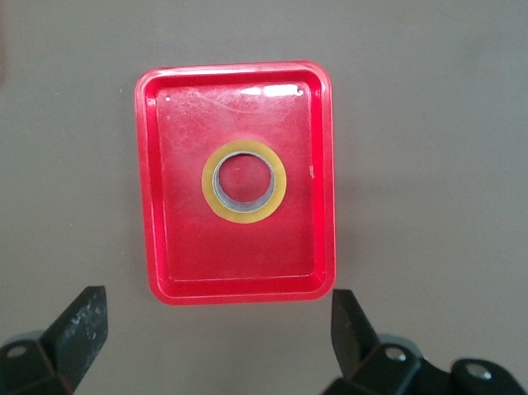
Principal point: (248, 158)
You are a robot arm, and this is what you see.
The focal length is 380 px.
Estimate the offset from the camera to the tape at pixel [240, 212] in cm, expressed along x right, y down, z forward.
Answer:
(-1.1, 7.1, 51.3)
